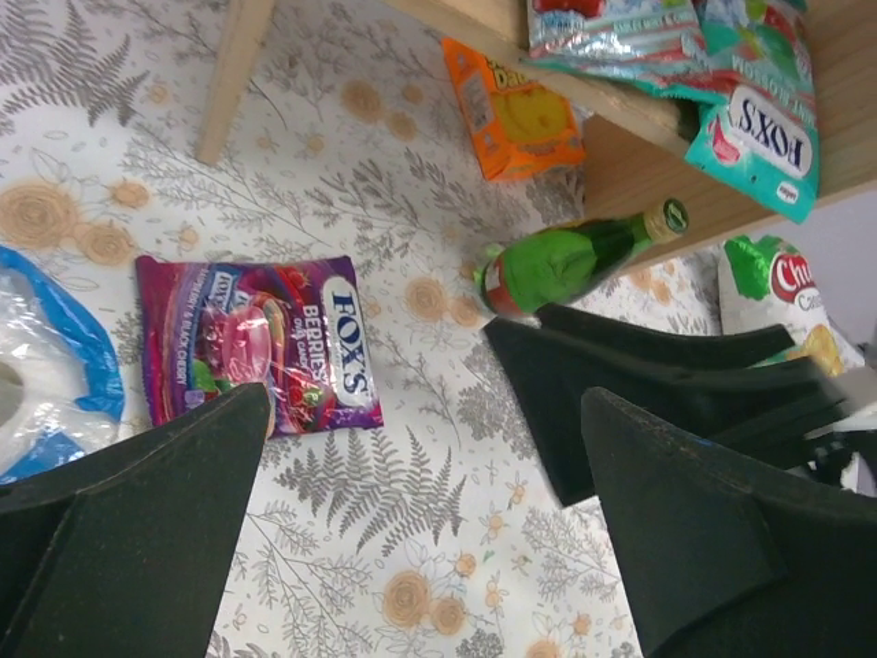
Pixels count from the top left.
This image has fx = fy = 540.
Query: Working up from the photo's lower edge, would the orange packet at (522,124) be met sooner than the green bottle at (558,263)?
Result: no
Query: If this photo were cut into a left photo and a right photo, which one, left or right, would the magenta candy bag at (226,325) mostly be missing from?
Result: right
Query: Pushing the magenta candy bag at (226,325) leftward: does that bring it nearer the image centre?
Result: no
